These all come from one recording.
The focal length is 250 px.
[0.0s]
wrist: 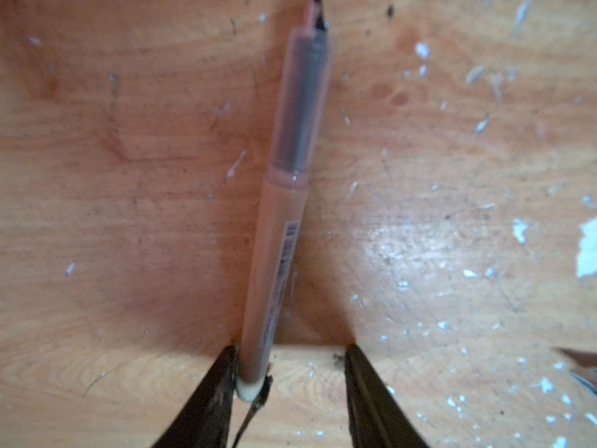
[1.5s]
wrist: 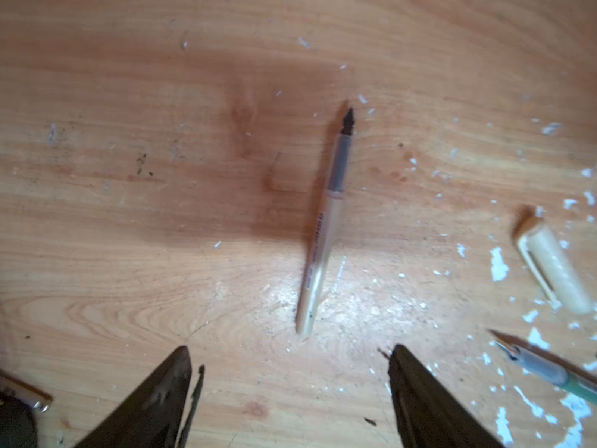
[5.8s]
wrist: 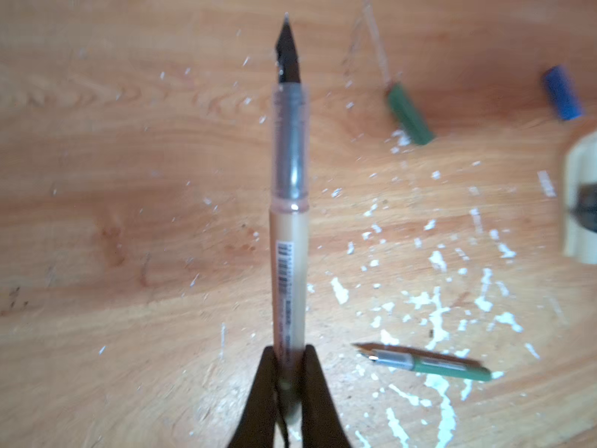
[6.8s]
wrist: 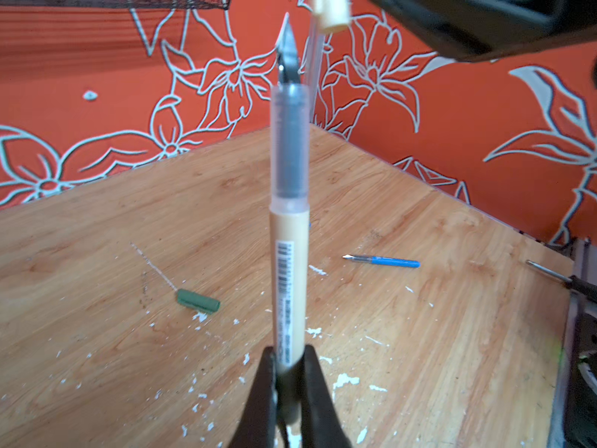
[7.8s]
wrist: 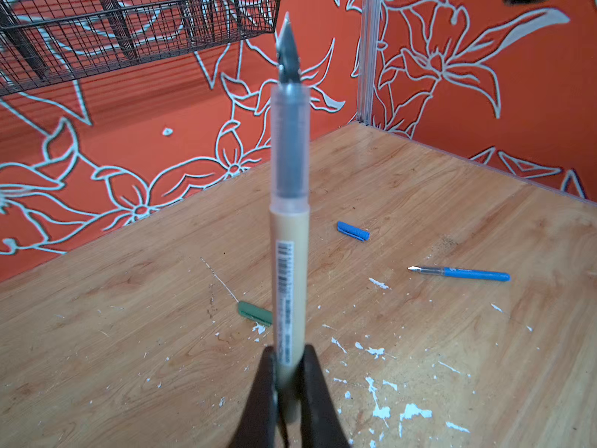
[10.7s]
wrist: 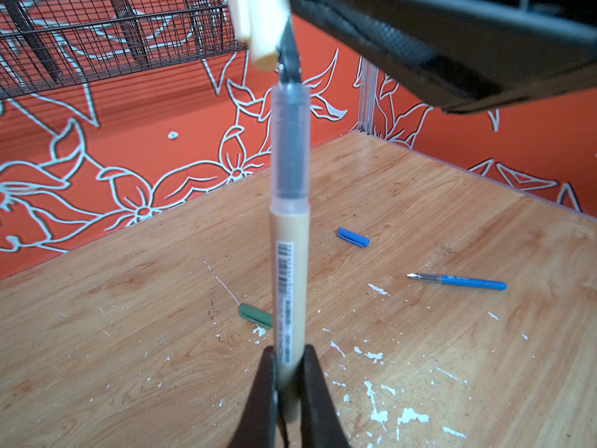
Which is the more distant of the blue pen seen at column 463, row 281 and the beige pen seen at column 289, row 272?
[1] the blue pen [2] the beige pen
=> 1
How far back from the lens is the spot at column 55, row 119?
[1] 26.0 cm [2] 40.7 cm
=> 2
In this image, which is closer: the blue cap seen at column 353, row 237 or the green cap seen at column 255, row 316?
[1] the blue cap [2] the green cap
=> 2
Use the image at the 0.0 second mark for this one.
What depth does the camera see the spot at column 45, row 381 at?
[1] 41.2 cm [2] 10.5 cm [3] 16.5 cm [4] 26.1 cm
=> 2
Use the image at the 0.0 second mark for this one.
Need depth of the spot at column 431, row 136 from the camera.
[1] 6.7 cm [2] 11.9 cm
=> 1
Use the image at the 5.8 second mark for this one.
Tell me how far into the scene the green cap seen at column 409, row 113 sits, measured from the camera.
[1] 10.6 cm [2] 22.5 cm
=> 2
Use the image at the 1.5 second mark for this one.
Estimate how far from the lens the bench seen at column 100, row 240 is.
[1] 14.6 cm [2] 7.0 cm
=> 1
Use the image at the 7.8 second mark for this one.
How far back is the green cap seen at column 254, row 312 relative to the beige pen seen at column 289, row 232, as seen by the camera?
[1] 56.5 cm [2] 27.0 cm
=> 2
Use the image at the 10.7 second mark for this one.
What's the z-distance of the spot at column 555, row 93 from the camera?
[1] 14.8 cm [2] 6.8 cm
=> 2
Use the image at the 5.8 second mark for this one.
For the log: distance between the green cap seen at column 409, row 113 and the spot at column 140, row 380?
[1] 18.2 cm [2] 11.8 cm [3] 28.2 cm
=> 3
